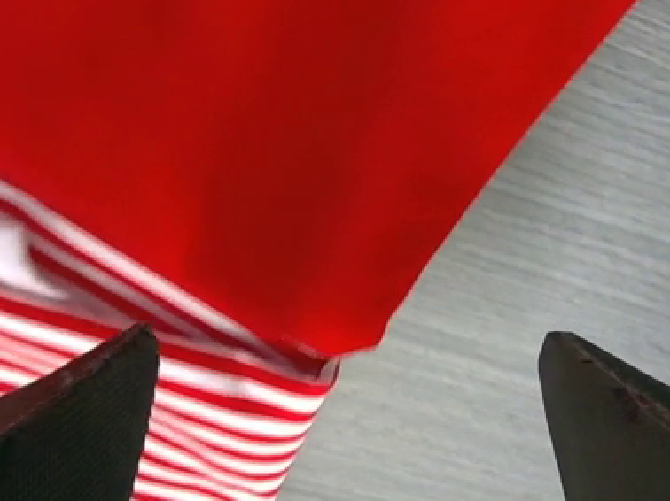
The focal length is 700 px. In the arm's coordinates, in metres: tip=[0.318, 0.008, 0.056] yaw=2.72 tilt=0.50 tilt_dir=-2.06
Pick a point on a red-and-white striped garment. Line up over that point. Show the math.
Red-and-white striped garment: pixel (15, 342)
Going straight down, the gripper lands at: (352, 298)
Offset right in the picture: about -0.087 m
Offset up in the picture: about -0.014 m
Picture right, in the arm's axes = (cos(yaw), sin(yaw)) = (cos(2.72), sin(2.72)) = (-0.912, 0.409)
Picture up, in the arm's axes = (-sin(yaw), cos(yaw)) = (-0.409, -0.912)
Move = offset right * picture right + offset up * picture up = -0.087 * (-0.912, 0.409) + (-0.014) * (-0.409, -0.912) = (0.085, -0.023) m
New position = tip + move = (0.318, 0.008) + (0.085, -0.023) = (0.403, -0.015) m
Distance to move = sqrt(0.085^2 + (-0.023)^2) = 0.088 m
Lined up before the move (within 0.02 m)? 0.088 >= 0.02, so no
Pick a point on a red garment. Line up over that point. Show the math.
Red garment: pixel (245, 41)
Going straight down, the gripper lands at: (352, 298)
Offset right in the picture: about -0.022 m
Offset up in the picture: about 0.060 m
Picture right, in the arm's axes = (cos(yaw), sin(yaw)) = (cos(2.72), sin(2.72)) = (-0.912, 0.409)
Picture up, in the arm's axes = (-sin(yaw), cos(yaw)) = (-0.409, -0.912)
Move = offset right * picture right + offset up * picture up = -0.022 * (-0.912, 0.409) + 0.060 * (-0.409, -0.912) = (-0.004, -0.064) m
New position = tip + move = (0.318, 0.008) + (-0.004, -0.064) = (0.314, -0.056) m
Distance to move = sqrt((-0.004)^2 + (-0.064)^2) = 0.064 m
Lined up before the move (within 0.02 m)? 0.064 >= 0.02, so no
